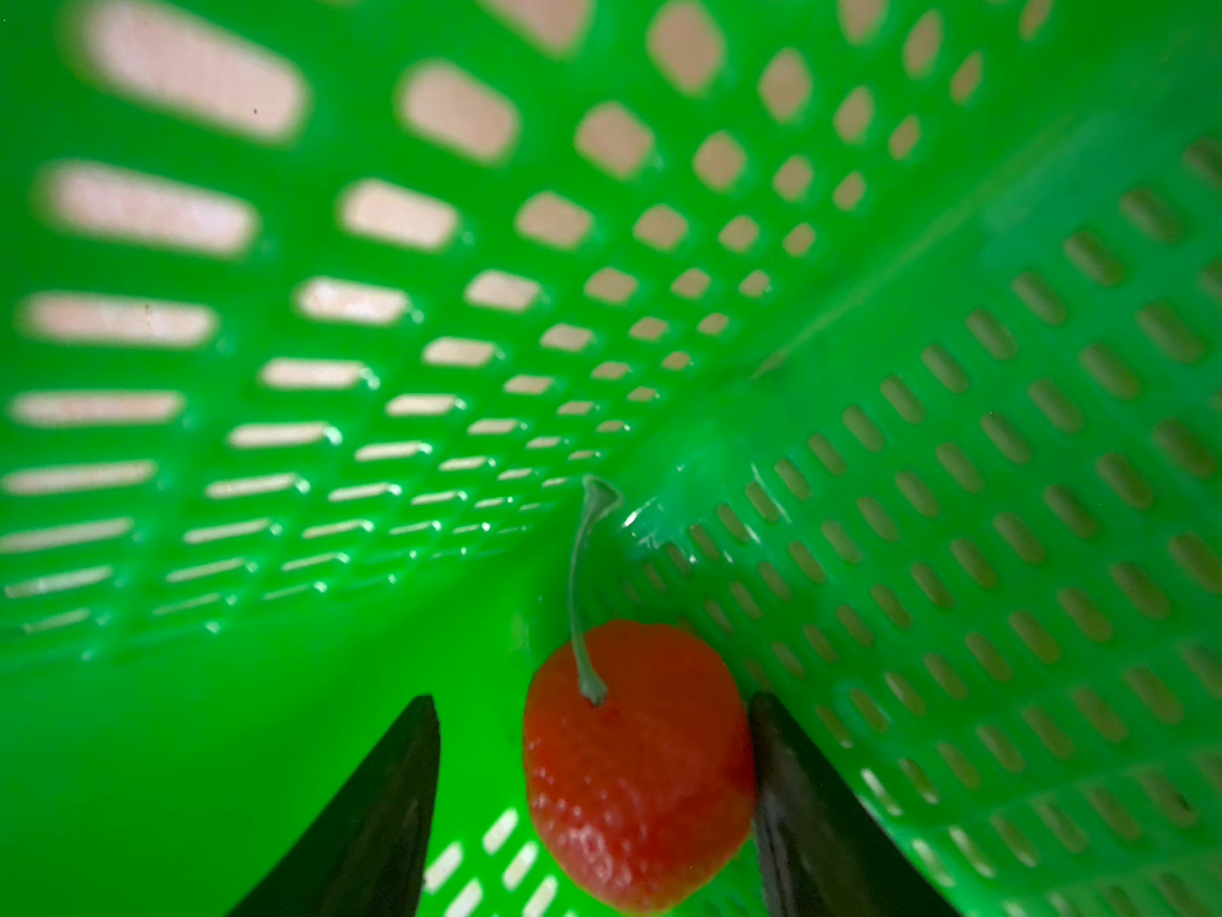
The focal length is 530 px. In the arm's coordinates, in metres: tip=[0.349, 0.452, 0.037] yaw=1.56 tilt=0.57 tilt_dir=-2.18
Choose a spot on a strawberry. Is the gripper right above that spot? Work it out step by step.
Strawberry: at (638, 766)
Where the gripper would land: (584, 735)
Offset right in the picture ≈ 0.012 m
Offset up in the picture ≈ 0.002 m
Picture right, in the arm's axes = (cos(yaw), sin(yaw)) = (cos(1.56), sin(1.56)) = (0.011, 1.000)
Picture up, in the arm's axes = (-sin(yaw), cos(yaw)) = (-1.000, 0.011)
Move = offset right × picture right + offset up × picture up = 0.012 × (0.011, 1.000) + 0.002 × (-1.000, 0.011) = (-0.002, 0.012) m
Target = tip + move = (0.349, 0.452) + (-0.002, 0.012) = (0.347, 0.464) m
Length of the move = √((-0.002)² + 0.012²) = 0.012 m
Lined up (within 0.02 m)? 0.012 < 0.02, so yes
